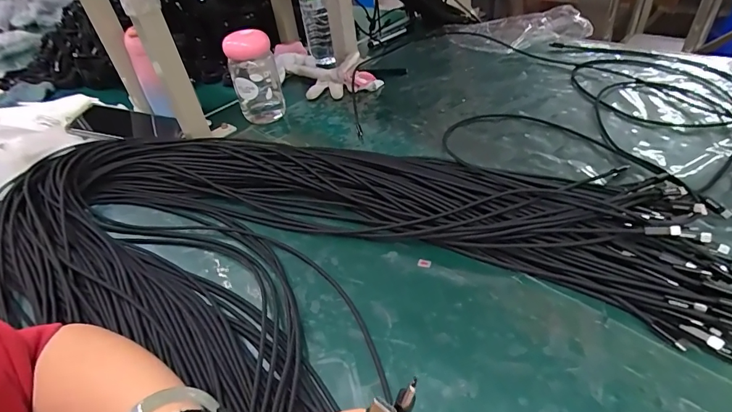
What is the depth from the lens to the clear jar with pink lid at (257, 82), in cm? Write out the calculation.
Edges: (241, 29), (269, 123)
Physical span parallel to the image plane ≈ 15.0 cm
Apparent span = √((269 − 241)² + (123 − 29)²) = 98 px
Focal length ≈ 400 px
Depth = focal length × physical span / apparent span = 400 × 15.0 / 98 = 61.2 cm
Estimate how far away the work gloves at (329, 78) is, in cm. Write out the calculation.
Edges: (276, 66), (384, 83)
Physical span parallel to the image plane ≈ 20.1 cm
Apparent span = √((384 − 276)² + (83 − 66)²) = 109 px
Depth = focal length × physical span / apparent span = 400 × 20.1 / 109 = 73.8 cm
